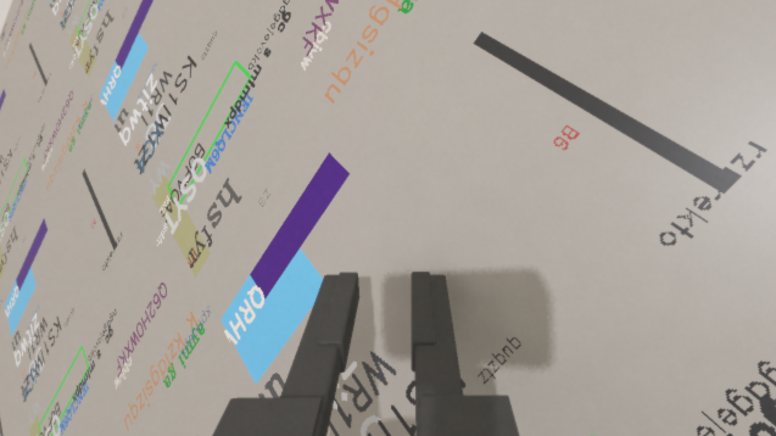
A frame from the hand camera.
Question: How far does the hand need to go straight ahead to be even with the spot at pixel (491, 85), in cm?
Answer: roughly 3.3 cm

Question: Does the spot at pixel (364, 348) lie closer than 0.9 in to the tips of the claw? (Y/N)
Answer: N

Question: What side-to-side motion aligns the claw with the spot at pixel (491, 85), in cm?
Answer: 4.4 cm to the right

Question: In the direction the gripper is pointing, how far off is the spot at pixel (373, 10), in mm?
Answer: roughly 87 mm

